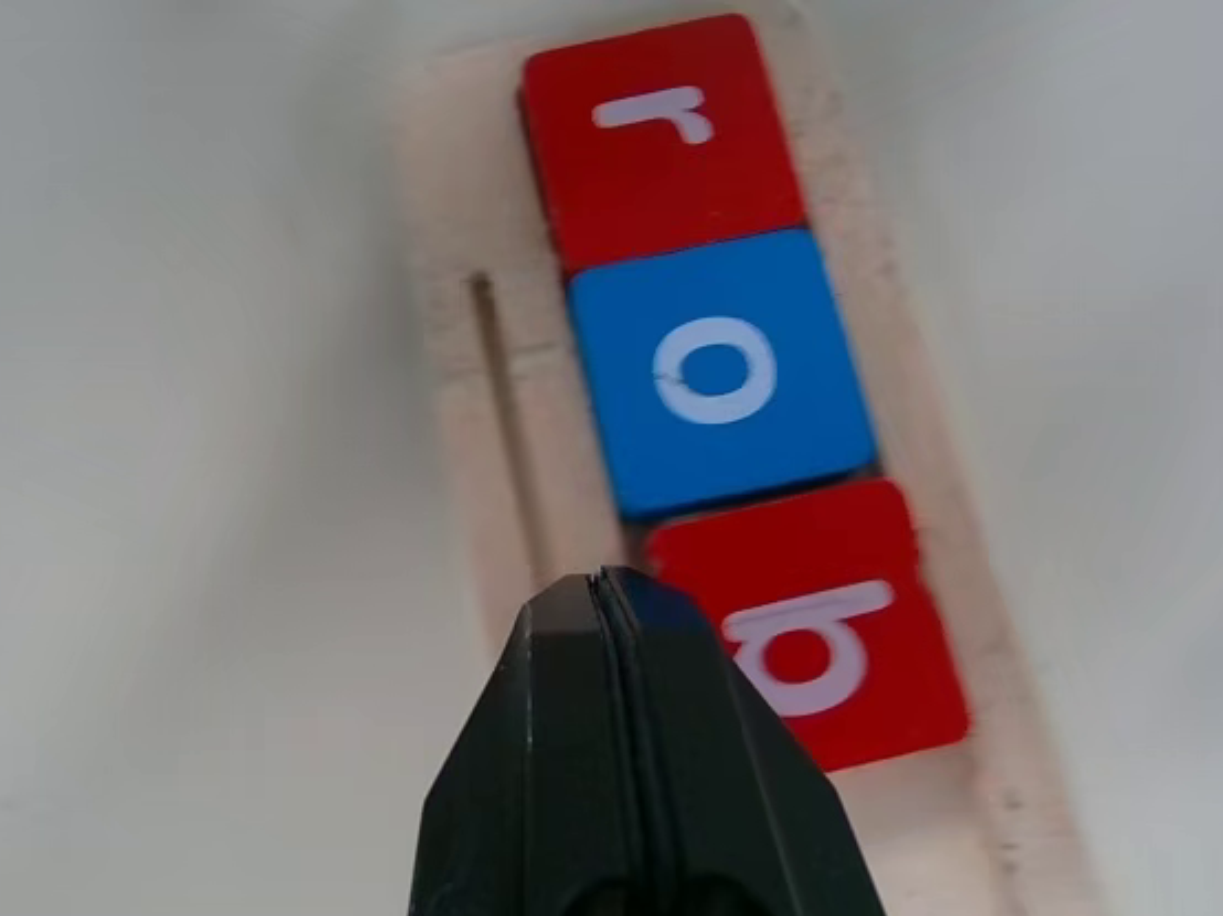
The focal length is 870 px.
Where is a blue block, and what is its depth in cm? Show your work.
Pixel: (725, 387)
Endpoints: (591, 401), (845, 340)
Span in the image = sqrt((845 - 591)^2 + (401 - 340)^2) = 261 px
Actual span ≈ 3.3 cm
Depth = focal length * actual span / span in the image = 870 * 3.3 / 261 = 11.0 cm
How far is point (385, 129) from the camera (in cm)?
13.2
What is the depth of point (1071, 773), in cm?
11.2
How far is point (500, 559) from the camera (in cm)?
11.5
